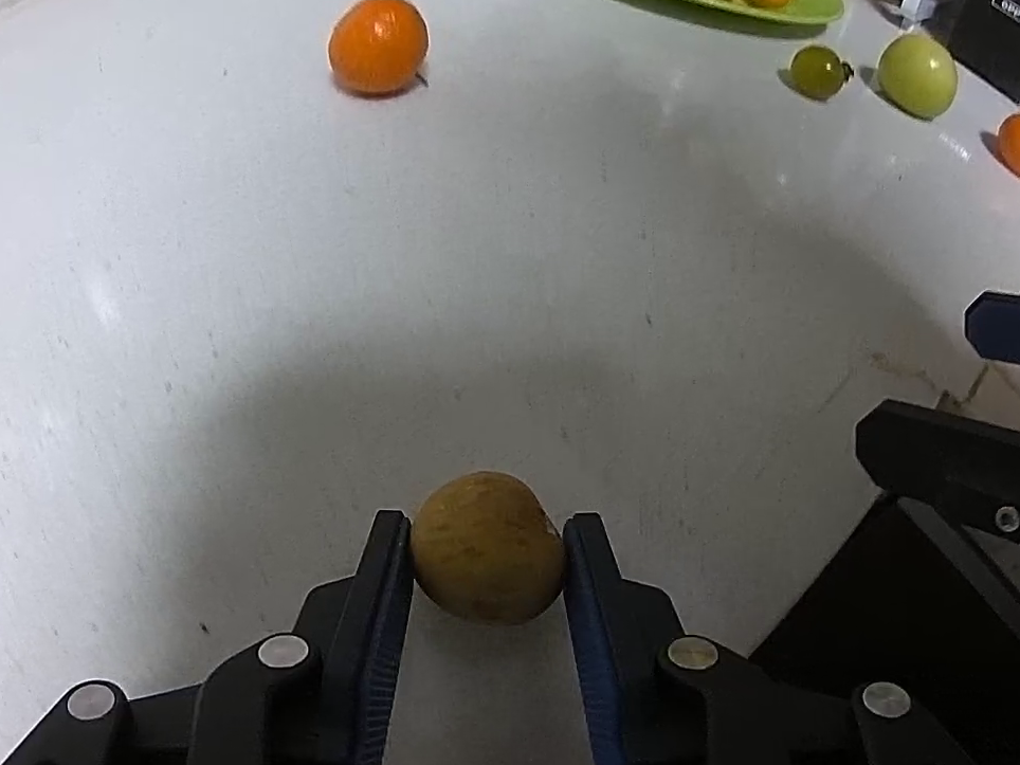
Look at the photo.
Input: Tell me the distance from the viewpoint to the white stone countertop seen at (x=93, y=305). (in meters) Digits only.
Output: 0.174
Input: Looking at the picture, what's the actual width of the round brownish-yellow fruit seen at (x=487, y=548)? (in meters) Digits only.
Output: 0.026
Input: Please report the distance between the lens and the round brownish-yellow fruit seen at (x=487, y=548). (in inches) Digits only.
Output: 4.1
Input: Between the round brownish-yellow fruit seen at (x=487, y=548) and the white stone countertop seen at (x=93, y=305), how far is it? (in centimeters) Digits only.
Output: 14.9
